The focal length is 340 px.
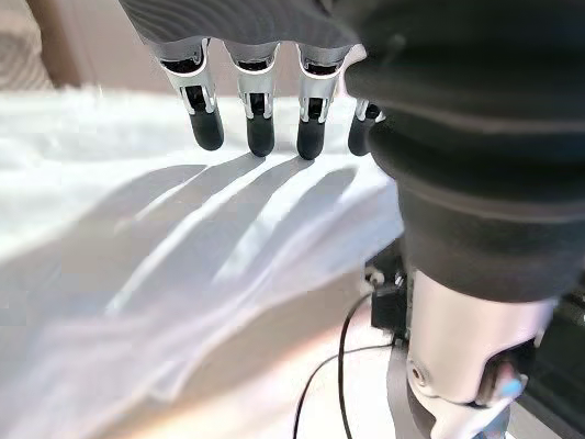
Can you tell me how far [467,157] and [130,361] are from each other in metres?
0.180

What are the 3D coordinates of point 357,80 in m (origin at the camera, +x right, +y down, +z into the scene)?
(0.013, -0.029, 0.073)

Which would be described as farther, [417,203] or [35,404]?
[35,404]

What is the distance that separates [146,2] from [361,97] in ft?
0.164

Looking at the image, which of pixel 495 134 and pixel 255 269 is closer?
pixel 495 134

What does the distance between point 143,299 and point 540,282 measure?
16.2cm

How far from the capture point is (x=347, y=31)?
6.6 cm

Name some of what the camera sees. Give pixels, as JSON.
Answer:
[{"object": "white cloth", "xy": [87, 270]}]

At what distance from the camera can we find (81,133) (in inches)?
6.22

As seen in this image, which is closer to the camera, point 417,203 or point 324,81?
point 417,203

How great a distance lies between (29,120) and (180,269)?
0.095 m

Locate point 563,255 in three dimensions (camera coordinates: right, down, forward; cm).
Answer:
(7.2, 1.0, 9.5)

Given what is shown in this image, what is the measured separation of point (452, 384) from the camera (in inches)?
6.54

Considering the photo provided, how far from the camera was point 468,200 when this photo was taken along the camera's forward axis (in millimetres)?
70

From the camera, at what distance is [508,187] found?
66 millimetres

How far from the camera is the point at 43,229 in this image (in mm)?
153

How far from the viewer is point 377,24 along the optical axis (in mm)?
62

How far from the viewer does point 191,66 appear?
0.399ft
